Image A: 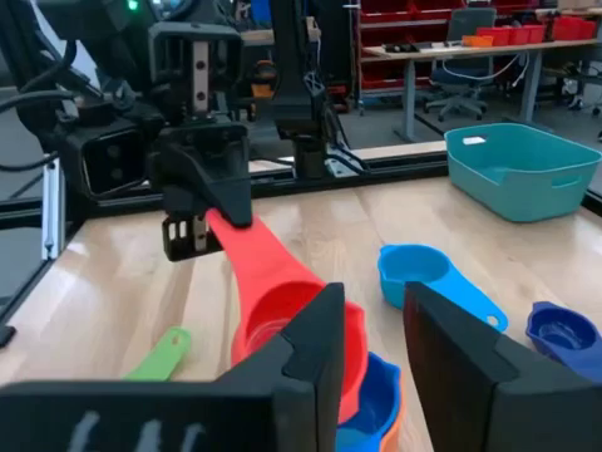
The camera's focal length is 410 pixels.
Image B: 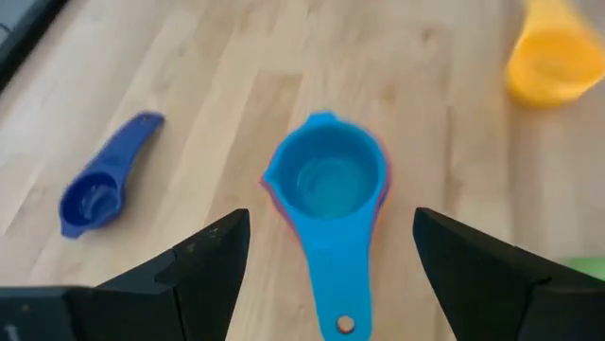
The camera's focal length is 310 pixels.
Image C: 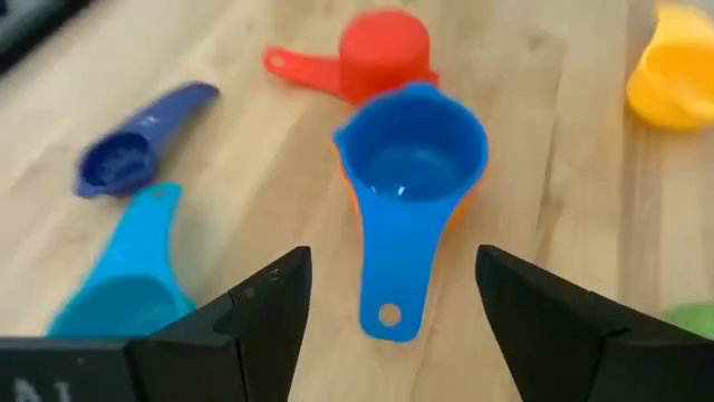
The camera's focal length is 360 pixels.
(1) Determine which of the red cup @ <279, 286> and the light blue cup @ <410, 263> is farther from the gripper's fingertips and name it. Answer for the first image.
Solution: the light blue cup
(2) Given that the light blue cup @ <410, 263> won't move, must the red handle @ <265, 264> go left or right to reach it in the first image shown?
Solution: right
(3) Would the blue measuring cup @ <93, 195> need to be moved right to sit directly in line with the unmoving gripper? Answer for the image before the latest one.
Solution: yes
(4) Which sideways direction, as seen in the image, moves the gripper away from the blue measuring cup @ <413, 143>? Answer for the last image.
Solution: left
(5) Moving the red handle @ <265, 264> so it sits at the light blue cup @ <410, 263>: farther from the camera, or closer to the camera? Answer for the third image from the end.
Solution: farther
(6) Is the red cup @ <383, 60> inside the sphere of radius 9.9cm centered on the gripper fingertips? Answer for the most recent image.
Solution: no
